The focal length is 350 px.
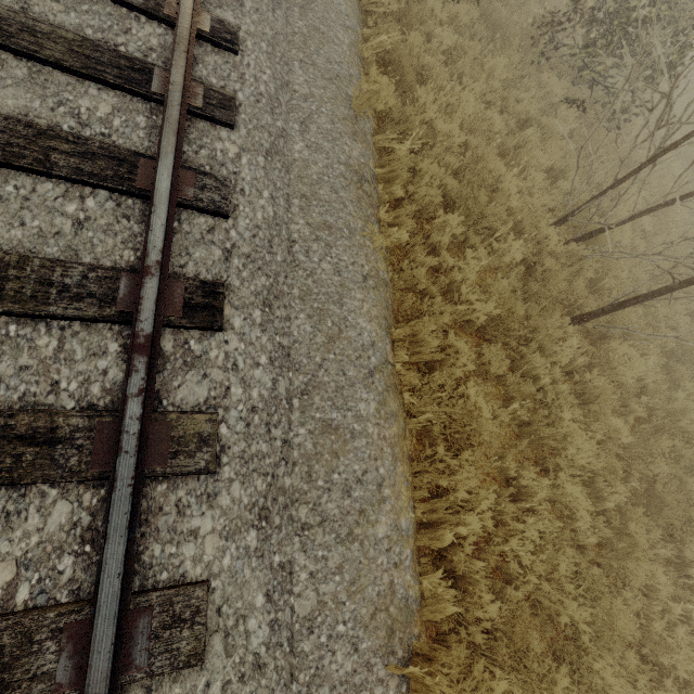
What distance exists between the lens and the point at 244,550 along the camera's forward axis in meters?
2.22

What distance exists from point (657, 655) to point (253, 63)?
8088mm

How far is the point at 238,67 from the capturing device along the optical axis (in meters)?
3.46

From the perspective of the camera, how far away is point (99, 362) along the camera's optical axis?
7.15 ft

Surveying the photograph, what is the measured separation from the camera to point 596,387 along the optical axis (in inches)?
192

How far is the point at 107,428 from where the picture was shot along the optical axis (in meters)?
2.04

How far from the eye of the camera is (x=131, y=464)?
6.24 feet

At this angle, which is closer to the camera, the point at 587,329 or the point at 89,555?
the point at 89,555

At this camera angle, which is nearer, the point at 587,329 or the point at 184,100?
the point at 184,100

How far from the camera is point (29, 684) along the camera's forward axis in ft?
5.32

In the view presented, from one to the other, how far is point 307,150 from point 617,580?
6.18 meters

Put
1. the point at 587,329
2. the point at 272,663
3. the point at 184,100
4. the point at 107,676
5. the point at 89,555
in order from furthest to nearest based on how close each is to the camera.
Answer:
the point at 587,329
the point at 184,100
the point at 272,663
the point at 89,555
the point at 107,676

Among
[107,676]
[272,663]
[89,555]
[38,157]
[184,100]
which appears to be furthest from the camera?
[184,100]

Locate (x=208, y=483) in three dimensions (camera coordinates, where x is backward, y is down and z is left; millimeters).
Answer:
(-2236, 877, 891)

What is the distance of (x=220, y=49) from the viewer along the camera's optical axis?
3.44 meters

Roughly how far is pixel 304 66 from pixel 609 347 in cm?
585

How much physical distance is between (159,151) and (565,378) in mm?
5339

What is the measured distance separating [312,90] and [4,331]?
153 inches

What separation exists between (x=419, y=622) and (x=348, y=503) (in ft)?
4.09

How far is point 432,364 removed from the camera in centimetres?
413

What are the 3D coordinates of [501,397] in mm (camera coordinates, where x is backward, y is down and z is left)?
(-4637, 674, -2065)

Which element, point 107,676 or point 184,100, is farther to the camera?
point 184,100

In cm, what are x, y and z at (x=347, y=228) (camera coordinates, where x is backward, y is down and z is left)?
(-365, -125, -1)
